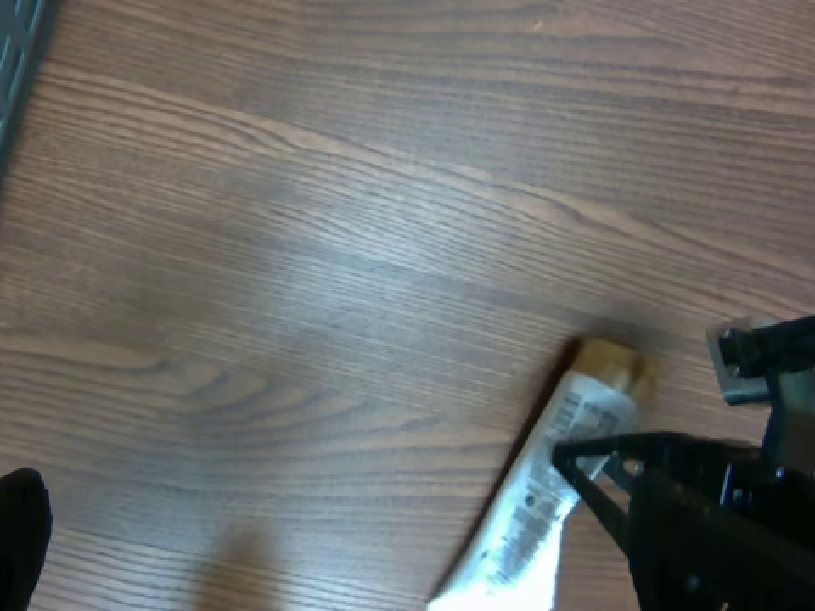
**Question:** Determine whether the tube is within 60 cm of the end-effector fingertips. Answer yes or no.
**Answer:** Yes.

